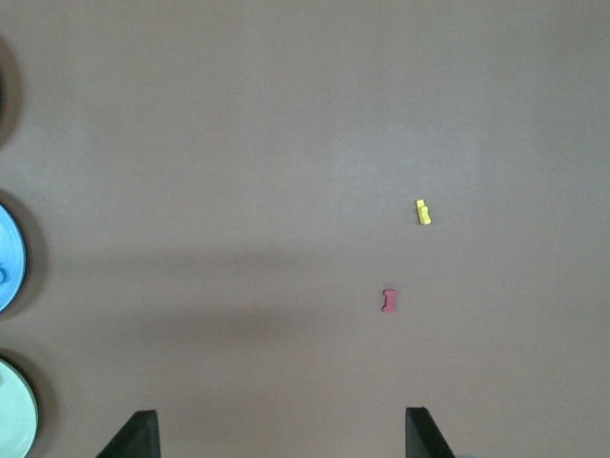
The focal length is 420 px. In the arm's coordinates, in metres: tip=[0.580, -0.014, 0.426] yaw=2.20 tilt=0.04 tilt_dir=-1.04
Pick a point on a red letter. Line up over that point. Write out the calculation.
Red letter: at (390, 301)
Where the gripper would land: (311, 270)
Error right in the picture ≈ 0.110 m
Error up in the picture ≈ -0.044 m
Picture right, in the arm's axes = (cos(yaw), sin(yaw)) = (cos(2.20), sin(2.20)) = (-0.589, 0.808)
Picture up, in the arm's axes = (-sin(yaw), cos(yaw)) = (-0.808, -0.589)
Move = error right × picture right + error up × picture up = 0.110 × (-0.589, 0.808) + (-0.044) × (-0.808, -0.589) = (-0.029, 0.115) m
Goal = tip + move = (0.580, -0.014) + (-0.029, 0.115) = (0.551, 0.101) m
Distance to move = √((-0.029)² + 0.115²) = 0.119 m
Already lined up (within 0.02 m)? 0.119 ≥ 0.02, so no
